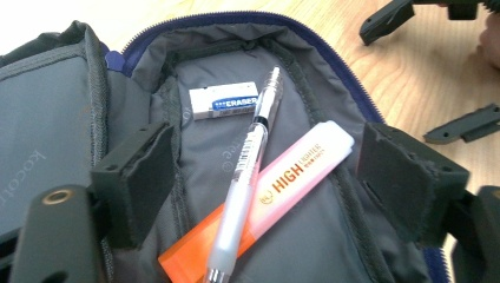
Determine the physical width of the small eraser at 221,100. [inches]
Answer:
Around 0.7 in.
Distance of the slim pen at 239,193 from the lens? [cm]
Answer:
Around 11.9 cm.
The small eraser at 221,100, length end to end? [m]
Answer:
Around 0.042 m.
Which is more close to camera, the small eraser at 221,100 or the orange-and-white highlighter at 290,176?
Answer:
The orange-and-white highlighter.
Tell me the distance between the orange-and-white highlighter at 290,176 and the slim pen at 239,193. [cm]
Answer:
Around 3.0 cm.
